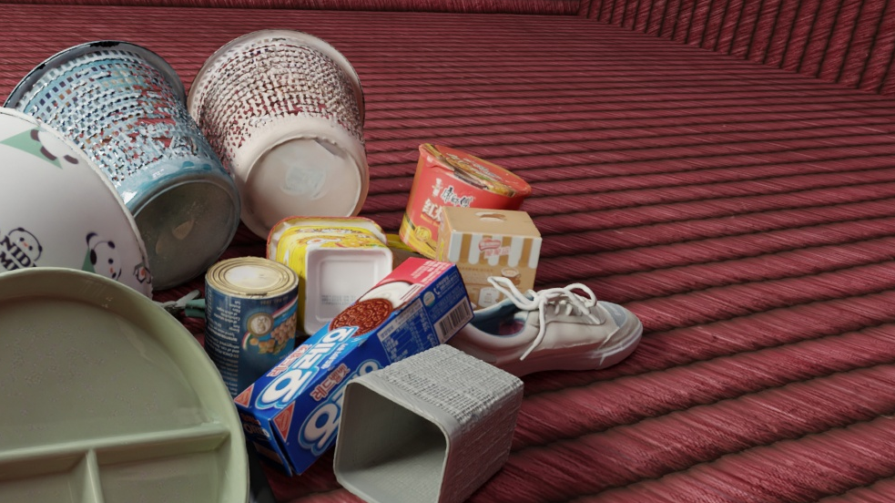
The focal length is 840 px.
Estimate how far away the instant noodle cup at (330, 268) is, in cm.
75.1
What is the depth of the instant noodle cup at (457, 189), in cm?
96.4
